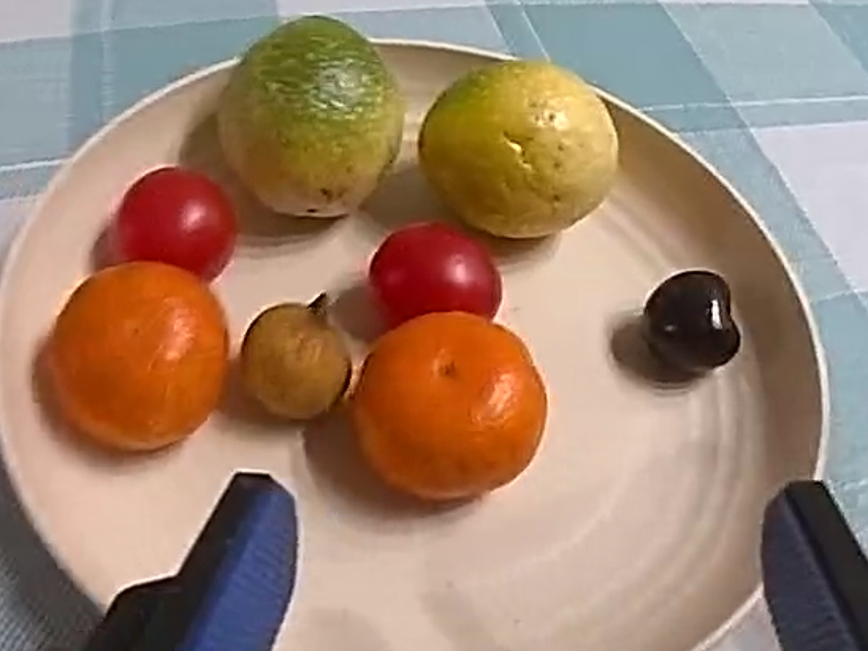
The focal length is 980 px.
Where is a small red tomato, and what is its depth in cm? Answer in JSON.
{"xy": [171, 222], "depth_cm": 22.0}
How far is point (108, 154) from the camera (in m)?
0.238
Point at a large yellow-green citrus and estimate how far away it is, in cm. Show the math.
Position in the image: (520, 148)
Opposite edges: (436, 197), (600, 101)
Span in pixels = sqrt((600 - 436)**2 + (197 - 101)**2) = 190 px
True span ~ 4.9 cm
Depth = focal length * true span / span in pixels = 980 * 4.9 / 190 = 25.3 cm
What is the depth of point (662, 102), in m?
0.338
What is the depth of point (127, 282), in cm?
19.5
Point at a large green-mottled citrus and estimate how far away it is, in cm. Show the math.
Position in the image: (311, 116)
Opposite edges: (252, 202), (366, 38)
Span in pixels = sqrt((366 - 252)**2 + (202 - 38)**2) = 200 px
True span ~ 5.1 cm
Depth = focal length * true span / span in pixels = 980 * 5.1 / 200 = 25.0 cm
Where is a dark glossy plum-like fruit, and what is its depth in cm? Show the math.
Position in the image: (678, 325)
Opposite edges: (677, 272), (703, 374)
Span in pixels = sqrt((703 - 677)**2 + (374 - 272)**2) = 105 px
True span ~ 2.7 cm
Depth = focal length * true span / span in pixels = 980 * 2.7 / 105 = 25.2 cm
